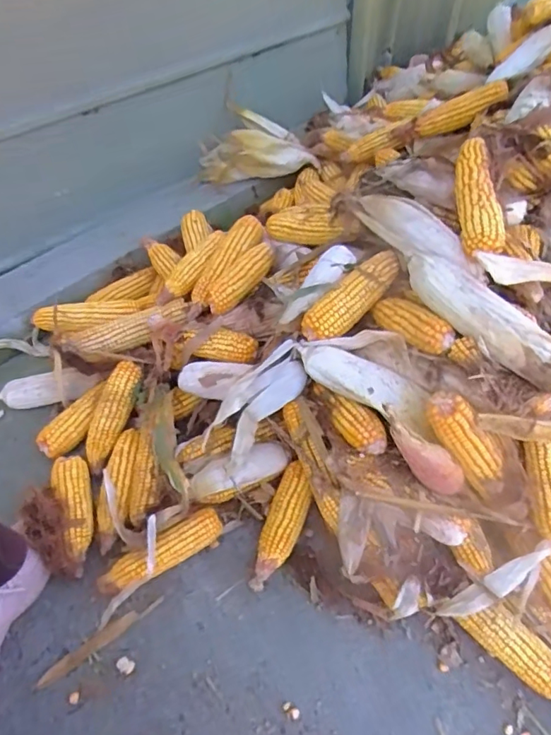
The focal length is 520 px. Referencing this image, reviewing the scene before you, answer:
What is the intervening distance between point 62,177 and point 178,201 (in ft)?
0.734

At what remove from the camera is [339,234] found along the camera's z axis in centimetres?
80.6

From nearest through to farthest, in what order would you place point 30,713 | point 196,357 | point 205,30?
point 30,713
point 196,357
point 205,30

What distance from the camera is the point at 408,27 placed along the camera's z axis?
1.329 m

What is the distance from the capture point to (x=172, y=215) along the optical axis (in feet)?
3.499

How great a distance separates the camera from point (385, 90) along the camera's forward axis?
1.286m

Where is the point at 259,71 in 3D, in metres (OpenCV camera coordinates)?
(-0.034, -0.626, 1.097)

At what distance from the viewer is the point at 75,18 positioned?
33.05 inches

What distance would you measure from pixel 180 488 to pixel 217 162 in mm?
696

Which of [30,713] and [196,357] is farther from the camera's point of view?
[196,357]

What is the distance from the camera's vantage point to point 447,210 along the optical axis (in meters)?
0.709

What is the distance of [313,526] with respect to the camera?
711mm

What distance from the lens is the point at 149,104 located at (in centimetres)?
99.6

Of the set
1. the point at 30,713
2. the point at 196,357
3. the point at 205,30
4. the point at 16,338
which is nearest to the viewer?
the point at 30,713

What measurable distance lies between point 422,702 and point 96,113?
1052mm

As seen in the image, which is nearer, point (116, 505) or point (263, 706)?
point (263, 706)

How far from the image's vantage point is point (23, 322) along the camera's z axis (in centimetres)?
89.9

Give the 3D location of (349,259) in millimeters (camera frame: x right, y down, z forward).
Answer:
(100, -146, 700)

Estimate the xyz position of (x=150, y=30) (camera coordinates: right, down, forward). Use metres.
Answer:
(-0.225, -0.607, 0.935)

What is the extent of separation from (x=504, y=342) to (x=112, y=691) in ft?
1.966

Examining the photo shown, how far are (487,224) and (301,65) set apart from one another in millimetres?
769

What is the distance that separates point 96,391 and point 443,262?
53.7cm

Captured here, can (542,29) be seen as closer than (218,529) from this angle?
No
